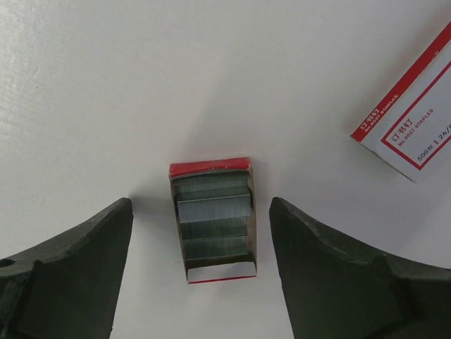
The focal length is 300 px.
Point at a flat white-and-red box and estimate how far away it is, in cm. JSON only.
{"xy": [428, 106], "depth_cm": 12.6}
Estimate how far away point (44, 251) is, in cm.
8.3
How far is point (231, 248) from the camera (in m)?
0.156
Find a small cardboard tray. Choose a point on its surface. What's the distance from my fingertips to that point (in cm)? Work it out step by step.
Where the fingertips would meet: at (200, 204), depth ≈ 14.9 cm
Small cardboard tray: at (211, 168), depth ≈ 13.9 cm
Ahead = object depth - fingertip depth = 13.9 - 14.9 = -1.0 cm
Right of the fingertips ≈ 0.5 cm
Down from the fingertips ≈ -1.8 cm
Distance = √(ahead² + right² + down²) = √((-1.0)² + 0.5² + (-1.8)²) = 2.1 cm
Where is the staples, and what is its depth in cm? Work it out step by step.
Location: (213, 208)
Edges: (177, 223), (255, 217)
Size in pixels = √((255 - 177)² + (223 - 217)²) = 78 px
Physical size ≈ 3.8 cm
Distance = focal length × physical size / size in pixels = 300 × 3.8 / 78 = 14.6 cm
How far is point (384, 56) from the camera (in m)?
0.128
